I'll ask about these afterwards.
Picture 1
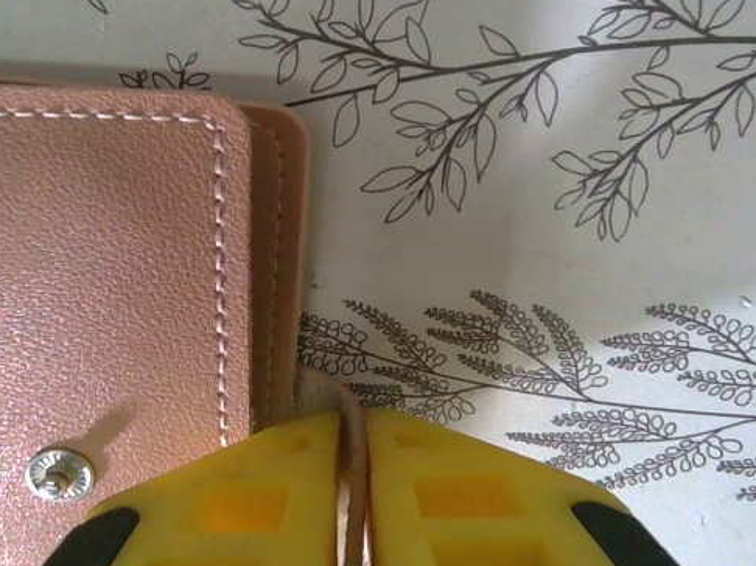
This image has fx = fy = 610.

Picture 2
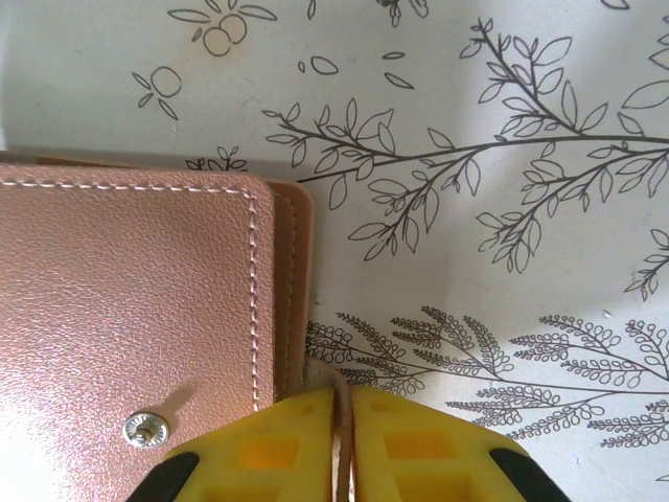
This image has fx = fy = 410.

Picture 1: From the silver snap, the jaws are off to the right as seen in the photo.
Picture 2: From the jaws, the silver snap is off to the left as seen in the photo.
